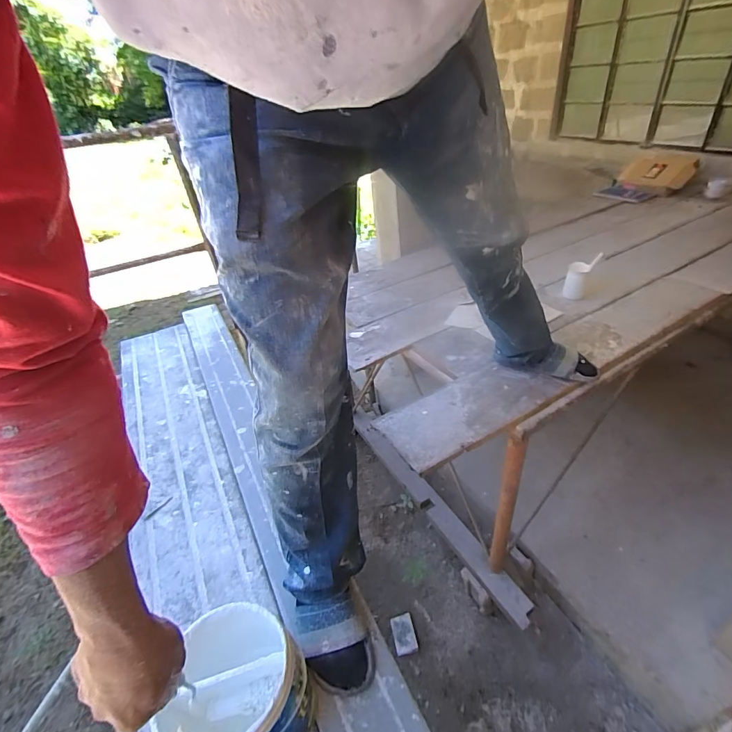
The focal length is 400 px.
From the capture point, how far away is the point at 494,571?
1.311 m

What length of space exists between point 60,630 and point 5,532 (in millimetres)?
614

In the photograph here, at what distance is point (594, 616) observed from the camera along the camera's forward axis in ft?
3.908

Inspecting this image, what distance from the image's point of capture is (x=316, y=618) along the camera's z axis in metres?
0.680

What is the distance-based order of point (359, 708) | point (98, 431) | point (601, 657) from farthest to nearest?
point (601, 657), point (359, 708), point (98, 431)

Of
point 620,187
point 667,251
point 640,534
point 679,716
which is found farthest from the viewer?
point 620,187

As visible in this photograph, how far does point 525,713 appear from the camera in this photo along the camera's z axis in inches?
44.68

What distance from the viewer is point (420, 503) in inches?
62.52

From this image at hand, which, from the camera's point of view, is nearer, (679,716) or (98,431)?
(98,431)

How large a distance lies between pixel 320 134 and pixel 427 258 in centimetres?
134.9

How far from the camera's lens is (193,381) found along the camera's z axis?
1.337m

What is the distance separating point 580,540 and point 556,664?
1.329 feet

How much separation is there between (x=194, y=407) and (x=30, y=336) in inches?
40.87

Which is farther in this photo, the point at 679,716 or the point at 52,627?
the point at 52,627

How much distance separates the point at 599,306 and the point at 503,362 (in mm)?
501

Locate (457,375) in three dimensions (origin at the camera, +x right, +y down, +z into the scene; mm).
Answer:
(259, 26, 1090)

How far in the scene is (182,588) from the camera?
0.795 metres

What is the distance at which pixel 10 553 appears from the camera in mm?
1742

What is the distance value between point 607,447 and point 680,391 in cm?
54.5

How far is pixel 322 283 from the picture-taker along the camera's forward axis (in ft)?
1.453

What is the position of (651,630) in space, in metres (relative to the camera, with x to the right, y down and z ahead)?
(0.873, 0.806, 1.124)

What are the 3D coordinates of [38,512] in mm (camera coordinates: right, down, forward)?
(-236, 107, 303)

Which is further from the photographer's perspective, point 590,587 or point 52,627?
point 52,627
